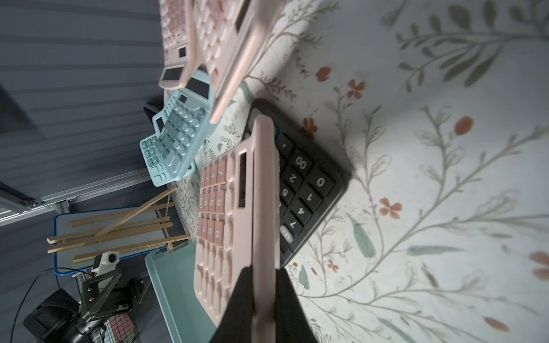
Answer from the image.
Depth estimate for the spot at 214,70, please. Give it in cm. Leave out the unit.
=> 20.4
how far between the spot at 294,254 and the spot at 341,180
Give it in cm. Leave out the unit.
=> 9.0
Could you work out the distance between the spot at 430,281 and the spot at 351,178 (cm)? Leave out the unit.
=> 7.4
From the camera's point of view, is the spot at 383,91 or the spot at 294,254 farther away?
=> spot at 294,254
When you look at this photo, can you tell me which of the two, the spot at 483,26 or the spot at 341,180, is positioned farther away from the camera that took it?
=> spot at 341,180
